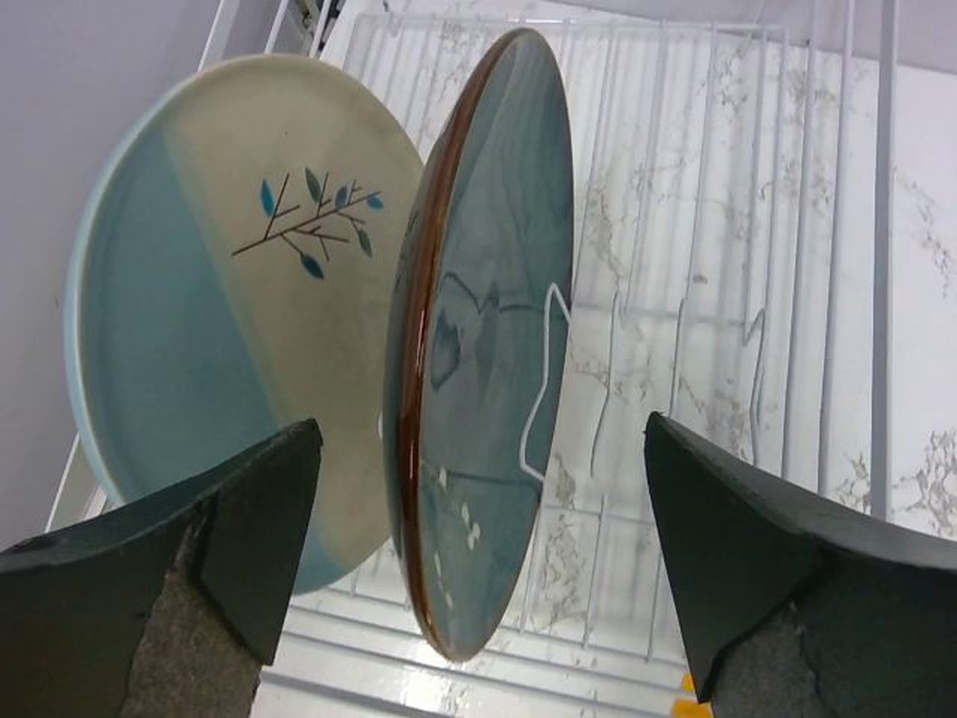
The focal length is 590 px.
Along the viewing direction, how far away is the branch motif @ (311, 229)?
230 millimetres
Relative to my gripper, is the branch motif @ (311, 229) on the left or the right?
left
